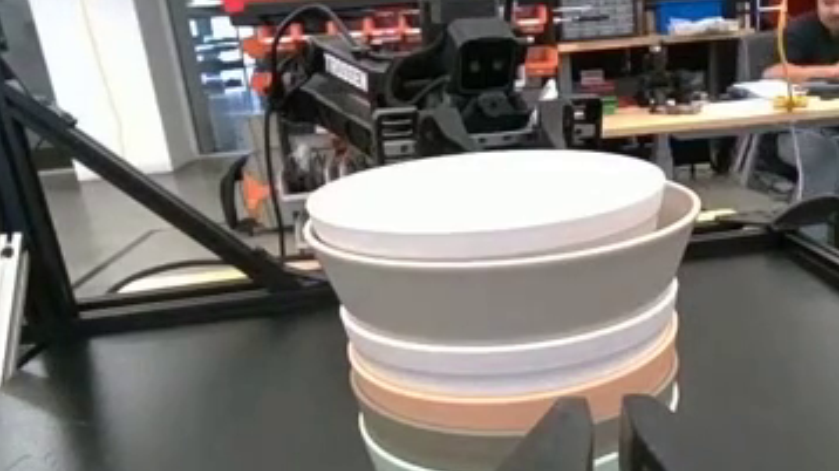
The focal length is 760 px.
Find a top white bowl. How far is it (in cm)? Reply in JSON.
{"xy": [512, 202], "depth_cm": 29.3}
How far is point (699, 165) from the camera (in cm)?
354.2
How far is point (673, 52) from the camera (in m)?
3.594
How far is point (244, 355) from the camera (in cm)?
63.3
